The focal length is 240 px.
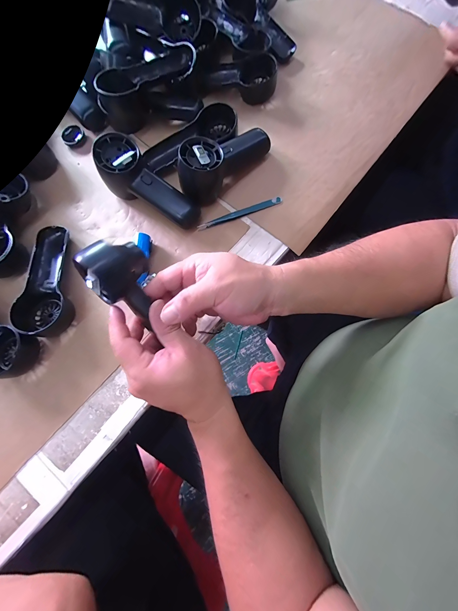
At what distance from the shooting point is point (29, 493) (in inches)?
10.89

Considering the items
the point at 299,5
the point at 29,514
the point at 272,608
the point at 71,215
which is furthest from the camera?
the point at 299,5

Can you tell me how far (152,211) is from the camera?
356mm

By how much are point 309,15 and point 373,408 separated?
0.65 m

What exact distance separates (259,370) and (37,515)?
796mm

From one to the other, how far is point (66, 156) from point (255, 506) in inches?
20.84

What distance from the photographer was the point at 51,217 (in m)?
0.35

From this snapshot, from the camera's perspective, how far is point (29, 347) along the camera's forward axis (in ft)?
0.98

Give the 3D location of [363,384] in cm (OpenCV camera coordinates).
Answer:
(14.8, 8.7, 26.3)

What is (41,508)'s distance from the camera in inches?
10.78

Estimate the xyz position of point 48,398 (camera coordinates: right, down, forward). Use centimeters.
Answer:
(-22.7, 11.6, 30.1)

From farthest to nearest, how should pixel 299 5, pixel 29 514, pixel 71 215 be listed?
pixel 299 5 > pixel 71 215 > pixel 29 514

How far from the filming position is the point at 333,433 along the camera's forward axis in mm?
251

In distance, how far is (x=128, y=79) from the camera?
352 millimetres

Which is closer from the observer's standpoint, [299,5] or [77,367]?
[77,367]

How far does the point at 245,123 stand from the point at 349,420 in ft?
1.47

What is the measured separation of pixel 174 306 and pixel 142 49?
0.46m

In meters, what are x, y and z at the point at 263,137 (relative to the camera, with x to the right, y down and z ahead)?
(0.051, -0.248, 0.353)

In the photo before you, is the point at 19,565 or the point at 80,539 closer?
the point at 19,565

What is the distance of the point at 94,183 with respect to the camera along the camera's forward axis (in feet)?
1.20

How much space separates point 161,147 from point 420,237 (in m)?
0.38

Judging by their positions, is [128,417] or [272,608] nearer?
[272,608]

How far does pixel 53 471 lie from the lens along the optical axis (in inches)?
11.05
